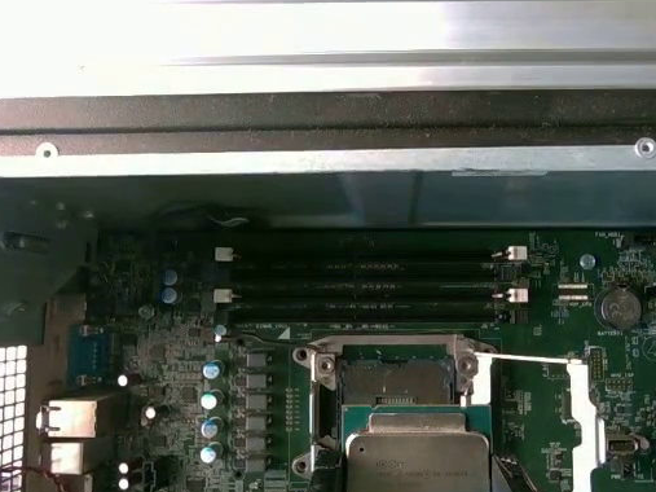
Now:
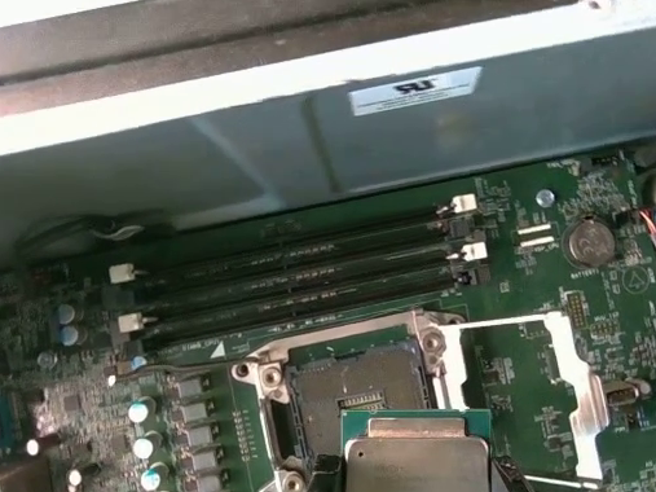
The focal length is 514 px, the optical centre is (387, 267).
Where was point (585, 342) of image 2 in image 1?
[599, 393]
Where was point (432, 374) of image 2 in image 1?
[461, 392]
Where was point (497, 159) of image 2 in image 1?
[552, 221]
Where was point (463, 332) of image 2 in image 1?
[494, 361]
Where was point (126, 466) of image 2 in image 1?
[189, 414]
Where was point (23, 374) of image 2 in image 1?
[124, 320]
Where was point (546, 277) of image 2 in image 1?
[575, 329]
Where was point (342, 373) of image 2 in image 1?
[384, 375]
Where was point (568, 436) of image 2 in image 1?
[568, 472]
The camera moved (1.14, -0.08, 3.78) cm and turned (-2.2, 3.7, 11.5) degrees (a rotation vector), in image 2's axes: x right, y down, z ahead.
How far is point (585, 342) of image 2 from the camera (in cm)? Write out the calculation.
Match in image 1: (599, 393)
Lens distortion: small
Without the rotation = (599, 393) rotated by (2.2, -3.7, -11.5) degrees = (578, 330)
Shift in y = 330 − 342 = -12 px
Pixels from centre = 330 − 267 = 63 px
Depth = (focal length × move down − pixels from centre × move ahead) ÷ shift = (514 × (-0.08) − 63 × 3.78) ÷ (-12) = (-41.12 − 238.14) ÷ (-12) = -279.26 ÷ (-12) = 23.3 cm
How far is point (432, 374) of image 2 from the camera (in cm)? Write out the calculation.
Match in image 1: (461, 392)
Lens distortion: small
Without the rotation = (461, 392) rotated by (2.2, -3.7, -11.5) degrees = (448, 357)
Shift in y = 357 − 374 = -17 px
Pixels from centre = 357 − 267 = 90 px
Depth = (focal length × move down − pixels from centre × move ahead) ÷ shift = (514 × (-0.08) − 90 × 3.78) ÷ (-17) = (-41.12 − 340.2) ÷ (-17) = -381.32 ÷ (-17) = 22.4 cm
